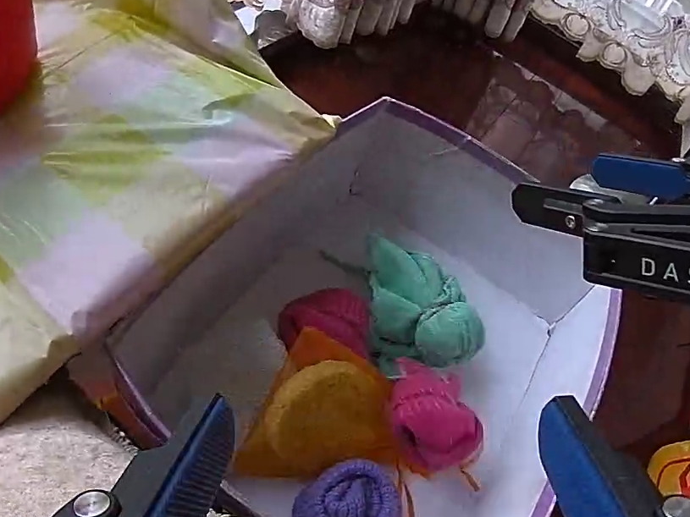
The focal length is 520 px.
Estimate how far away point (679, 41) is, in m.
1.52
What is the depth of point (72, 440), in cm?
18.2
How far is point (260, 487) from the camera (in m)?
0.31
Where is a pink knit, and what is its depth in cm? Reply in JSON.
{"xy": [437, 429], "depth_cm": 32.5}
